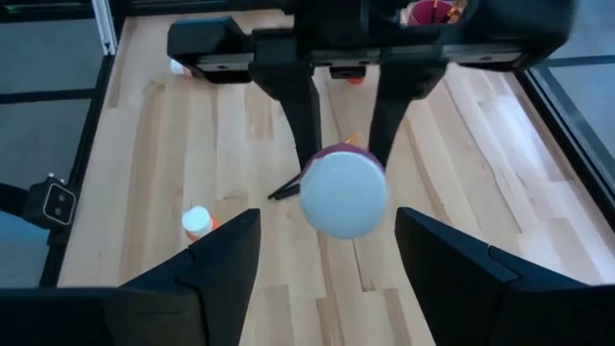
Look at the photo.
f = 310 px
Advising a photographer using on-camera flash on two matching objects: which risks being underexposed, the orange white-capped bottle at (199, 222) or the white cap at (344, 188)?

the orange white-capped bottle

Suppose a caption reads 'the white cap at (344, 188) appears on the right side of the orange white-capped bottle at (199, 222)'. Is the caption correct?

yes

To place a cup beside the orange white-capped bottle at (199, 222) on the side away from the white cap at (344, 188), should it go right or left of the orange white-capped bottle at (199, 222) in the image?

left

